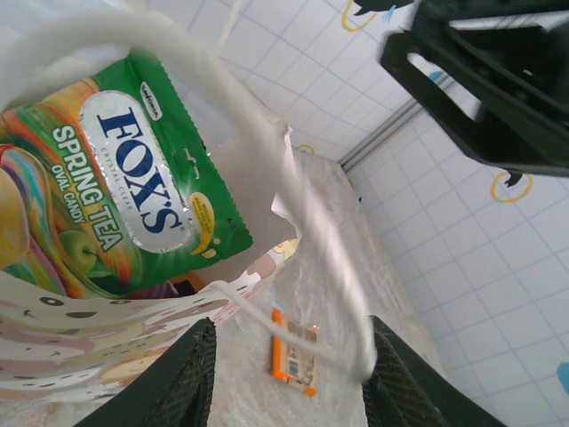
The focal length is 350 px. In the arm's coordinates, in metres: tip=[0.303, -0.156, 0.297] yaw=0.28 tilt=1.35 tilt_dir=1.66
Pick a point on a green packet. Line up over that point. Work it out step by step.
Green packet: pixel (117, 205)
Going straight down, the gripper lands: below the picture
Offset right in the picture ~ -0.047 m
Offset up in the picture ~ 0.096 m
Picture right, in the arm's axes = (cos(yaw), sin(yaw)) = (cos(0.28), sin(0.28)) = (0.961, 0.276)
Picture up, in the arm's axes = (-sin(yaw), cos(yaw)) = (-0.276, 0.961)
Move = offset right * picture right + offset up * picture up = -0.047 * (0.961, 0.276) + 0.096 * (-0.276, 0.961) = (-0.072, 0.079) m
Goal = tip + move = (0.303, -0.156) + (-0.072, 0.079) = (0.231, -0.077) m
Distance to move = sqrt((-0.072)**2 + 0.079**2) = 0.107 m
Already lined up (within 0.02 m)? 0.107 >= 0.02, so no
